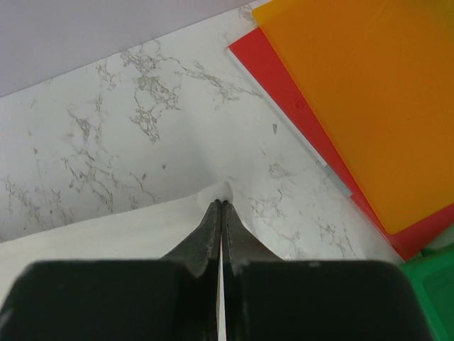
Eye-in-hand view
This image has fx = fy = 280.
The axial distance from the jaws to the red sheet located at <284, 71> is 8.9 inches.
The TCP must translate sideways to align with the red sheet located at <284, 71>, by 2.9 inches right.
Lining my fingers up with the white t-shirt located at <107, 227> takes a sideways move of 5.4 inches left.
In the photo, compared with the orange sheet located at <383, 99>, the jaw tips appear lower.
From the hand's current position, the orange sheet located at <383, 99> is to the right.
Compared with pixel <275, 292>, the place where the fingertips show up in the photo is higher.
